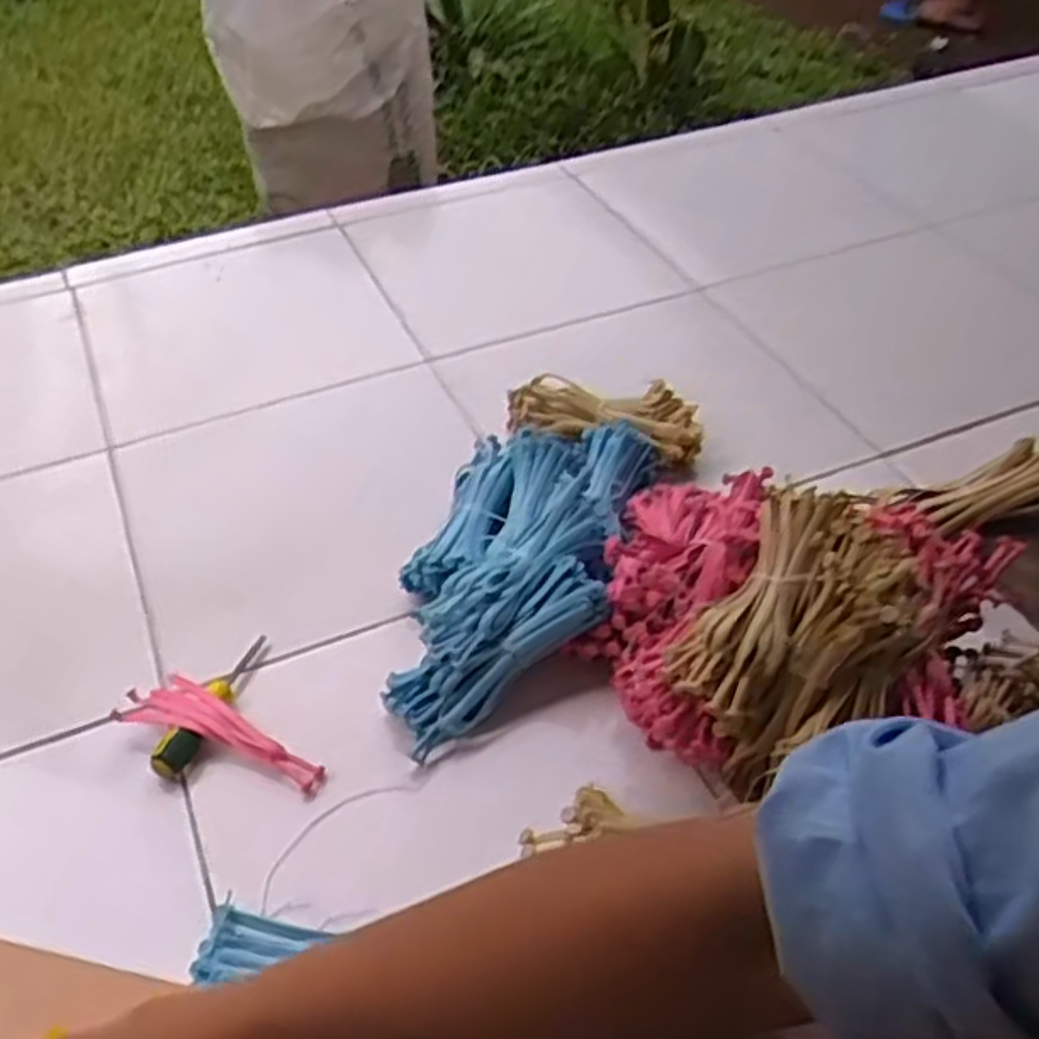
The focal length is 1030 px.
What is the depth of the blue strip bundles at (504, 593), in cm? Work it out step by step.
Edges: (601, 424), (422, 762)
Real size: about 37.0 cm
Size in the image = sqrt((601 - 422)^2 + (762 - 424)^2) = 382 px
Distance = focal length * real size / size in the image = 1030 * 37.0 / 382 = 99.8 cm
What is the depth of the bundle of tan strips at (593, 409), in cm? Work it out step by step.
Edges: (508, 391), (702, 439)
Real size: about 22.3 cm
Size in the image = sqrt((702 - 508)^2 + (439 - 391)^2) = 200 px
Distance = focal length * real size / size in the image = 1030 * 22.3 / 200 = 114.8 cm
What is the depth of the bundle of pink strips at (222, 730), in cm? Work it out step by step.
Edges: (127, 695), (325, 774)
Real size: about 18.6 cm
Size in the image = sqrt((325 - 127)^2 + (774 - 695)^2) = 213 px
Distance = focal length * real size / size in the image = 1030 * 18.6 / 213 = 89.9 cm
